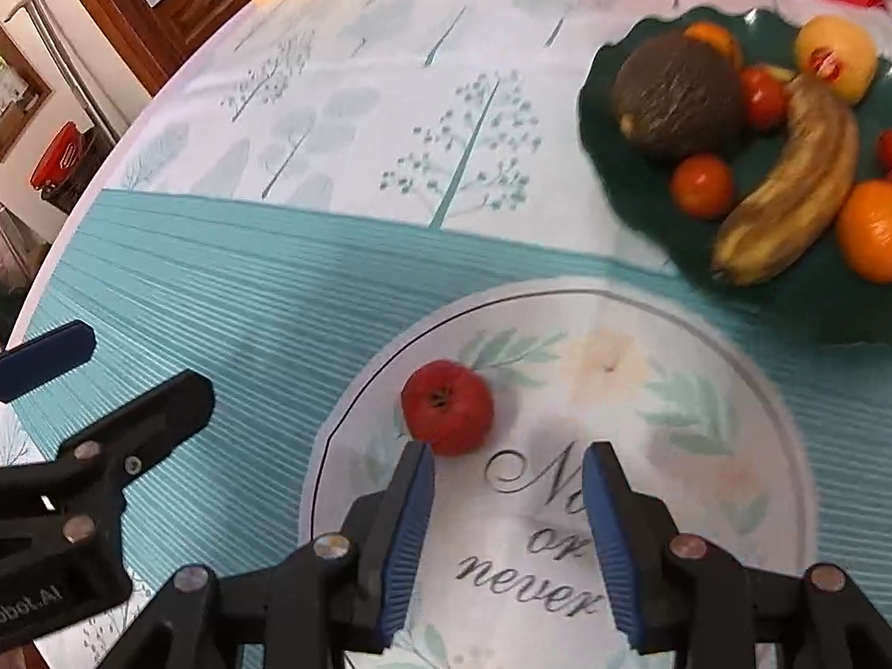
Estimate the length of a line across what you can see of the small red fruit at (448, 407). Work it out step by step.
Actual size: about 3.5 cm
Edge pixels: (408, 378), (487, 436)
Apparent size = sqrt((487 - 408)^2 + (436 - 378)^2) = 98 px
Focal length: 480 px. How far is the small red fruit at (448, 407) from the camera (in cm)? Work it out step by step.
Depth = focal length * actual size / apparent size = 480 * 3.5 / 98 = 17.1 cm
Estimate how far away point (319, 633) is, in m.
0.06
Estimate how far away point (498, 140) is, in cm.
24.9
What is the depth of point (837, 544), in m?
0.14
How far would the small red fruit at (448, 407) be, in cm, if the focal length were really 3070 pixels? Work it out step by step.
Depth = focal length * actual size / apparent size = 3070 * 3.5 / 98 = 109.6 cm
